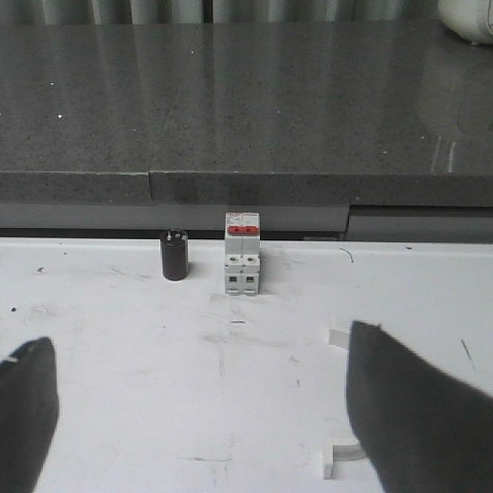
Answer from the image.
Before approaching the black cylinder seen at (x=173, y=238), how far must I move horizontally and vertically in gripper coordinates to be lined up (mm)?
It's 30 mm left and 118 mm down.
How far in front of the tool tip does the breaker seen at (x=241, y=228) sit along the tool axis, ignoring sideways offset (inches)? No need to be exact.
15 in from the fingertips.
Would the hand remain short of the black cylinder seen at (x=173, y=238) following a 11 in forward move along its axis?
Yes
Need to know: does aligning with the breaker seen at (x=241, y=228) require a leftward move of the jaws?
No
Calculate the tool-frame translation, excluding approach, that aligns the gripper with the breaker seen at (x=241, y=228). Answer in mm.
It's 40 mm right and 100 mm down in the gripper's frame.
